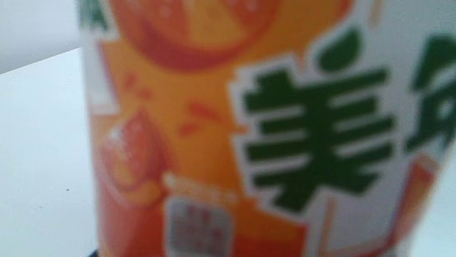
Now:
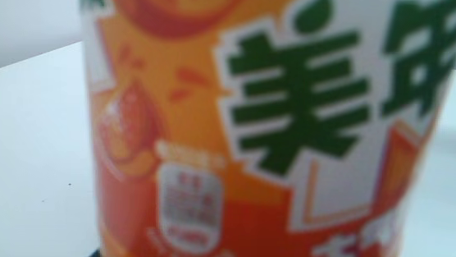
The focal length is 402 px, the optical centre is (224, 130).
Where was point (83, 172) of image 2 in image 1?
[80, 177]
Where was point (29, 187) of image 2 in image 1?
[27, 193]
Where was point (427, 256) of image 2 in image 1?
out of view
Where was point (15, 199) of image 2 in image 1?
[12, 205]
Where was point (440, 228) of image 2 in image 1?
[435, 232]
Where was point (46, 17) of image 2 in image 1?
[43, 24]
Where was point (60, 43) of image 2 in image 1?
[57, 50]
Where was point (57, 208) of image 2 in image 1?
[55, 214]
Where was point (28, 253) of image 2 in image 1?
out of view
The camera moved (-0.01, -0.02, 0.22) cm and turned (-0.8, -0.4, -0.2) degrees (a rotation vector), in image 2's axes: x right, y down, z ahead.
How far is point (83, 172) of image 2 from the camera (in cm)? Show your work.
Same point in image 1: (80, 177)
Lens distortion: small
Without the rotation = (80, 177) rotated by (0.8, 0.4, 0.2) degrees = (83, 171)
Shift in y = 171 - 172 = -1 px, too small to triangulate
Depth ≈ 33.0 cm
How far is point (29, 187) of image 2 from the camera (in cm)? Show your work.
Same point in image 1: (27, 193)
Lens distortion: small
Without the rotation = (27, 193) rotated by (0.8, 0.4, 0.2) degrees = (31, 186)
Shift in x = 31 - 29 = 2 px, too small to triangulate
Depth ≈ 30.7 cm
